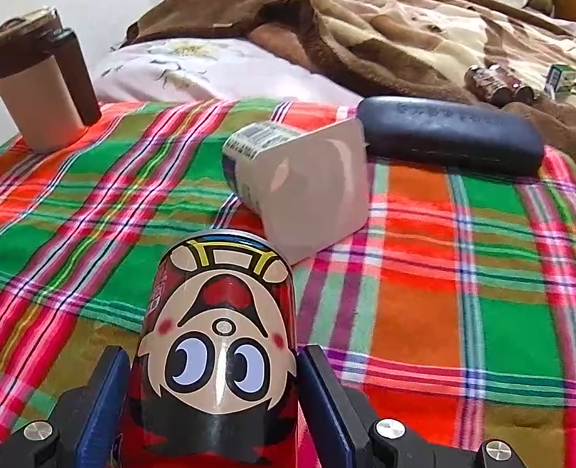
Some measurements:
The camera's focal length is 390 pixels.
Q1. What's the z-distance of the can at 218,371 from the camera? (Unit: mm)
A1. 88 millimeters

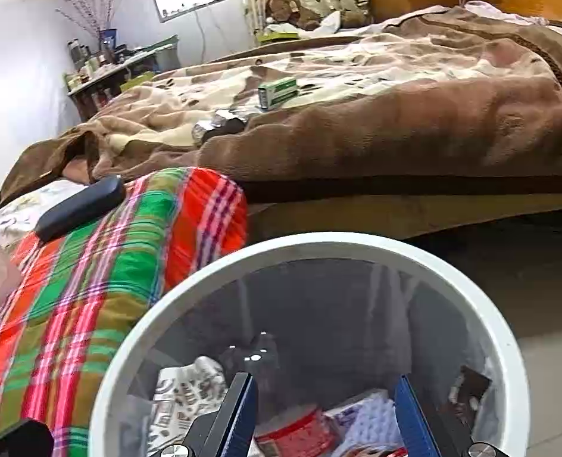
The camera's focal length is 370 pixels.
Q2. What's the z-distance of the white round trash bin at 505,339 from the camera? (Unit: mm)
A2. 148 millimeters

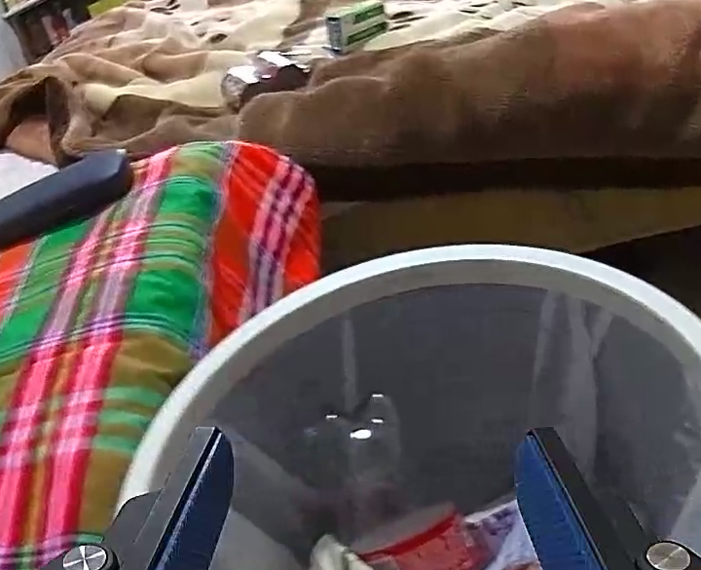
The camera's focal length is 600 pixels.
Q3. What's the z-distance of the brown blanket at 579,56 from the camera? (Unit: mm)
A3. 575 millimeters

